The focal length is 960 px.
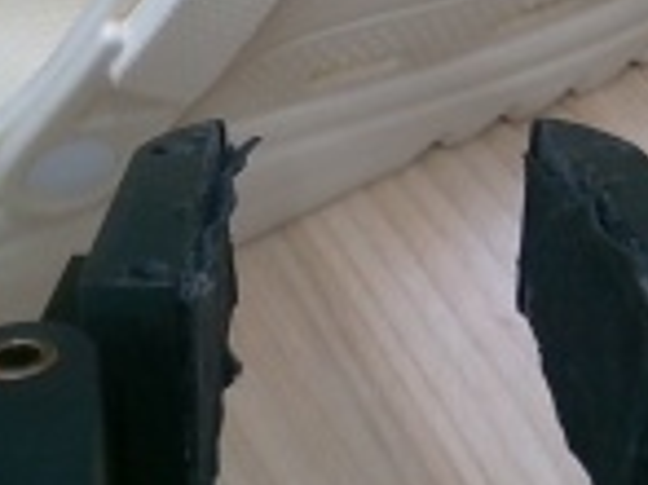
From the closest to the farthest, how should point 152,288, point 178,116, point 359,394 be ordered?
point 152,288 → point 178,116 → point 359,394

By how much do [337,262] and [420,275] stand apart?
0.058 ft

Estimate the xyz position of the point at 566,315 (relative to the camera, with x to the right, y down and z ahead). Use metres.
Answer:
(0.023, 0.007, 0.094)

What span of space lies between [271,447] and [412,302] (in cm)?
4.0

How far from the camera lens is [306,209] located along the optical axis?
20.3cm

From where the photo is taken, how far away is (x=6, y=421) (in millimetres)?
65

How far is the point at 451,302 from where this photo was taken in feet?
0.639

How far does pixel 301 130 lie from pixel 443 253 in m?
0.041

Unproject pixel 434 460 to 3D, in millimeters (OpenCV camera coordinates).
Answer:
(20, 40, 184)

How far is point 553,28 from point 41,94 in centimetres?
10.0

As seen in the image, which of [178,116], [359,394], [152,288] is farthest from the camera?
[359,394]

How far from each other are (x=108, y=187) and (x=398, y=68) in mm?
57

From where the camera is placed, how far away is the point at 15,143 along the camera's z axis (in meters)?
0.149

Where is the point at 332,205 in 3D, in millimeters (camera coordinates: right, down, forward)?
(2, -8, 207)

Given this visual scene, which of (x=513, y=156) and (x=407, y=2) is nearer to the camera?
(x=407, y=2)

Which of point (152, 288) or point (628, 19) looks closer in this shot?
point (152, 288)

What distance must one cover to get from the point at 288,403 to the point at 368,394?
1.6cm

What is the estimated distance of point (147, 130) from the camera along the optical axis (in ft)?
0.512

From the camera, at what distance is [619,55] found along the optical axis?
0.654 feet

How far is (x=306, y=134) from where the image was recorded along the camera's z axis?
0.182 metres

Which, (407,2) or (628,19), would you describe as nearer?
(407,2)

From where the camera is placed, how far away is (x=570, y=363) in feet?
0.304

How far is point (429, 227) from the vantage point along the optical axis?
0.202m
